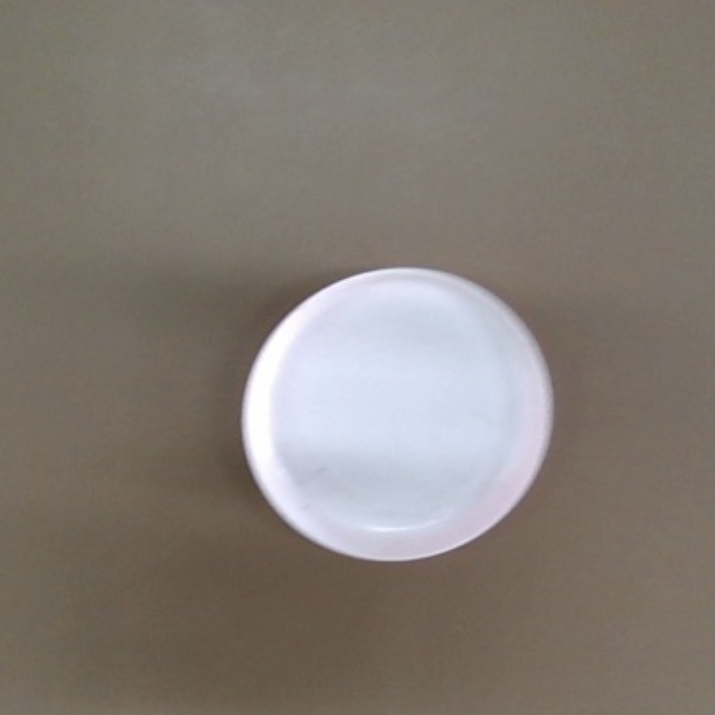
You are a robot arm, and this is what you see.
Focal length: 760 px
would the small white plate be more than 150 millimeters across
(Y/N)
Y
distance camera the small white plate
I need it in millimeters.
approx. 471 millimeters
